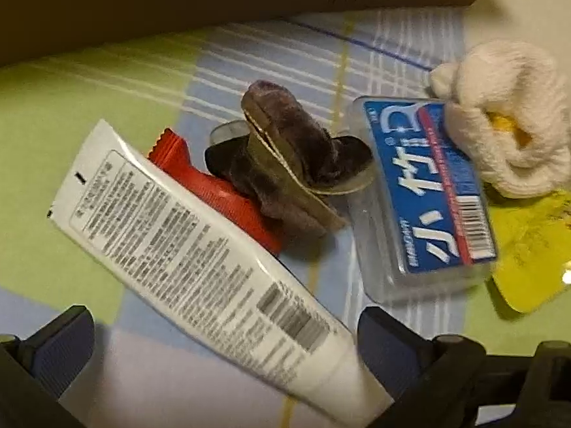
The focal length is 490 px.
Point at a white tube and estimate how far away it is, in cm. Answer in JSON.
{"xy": [189, 263], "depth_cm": 16.8}
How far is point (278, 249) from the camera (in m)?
0.186
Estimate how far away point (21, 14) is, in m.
0.178
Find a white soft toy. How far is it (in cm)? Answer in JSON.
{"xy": [512, 80], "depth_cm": 17.7}
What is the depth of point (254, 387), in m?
0.171
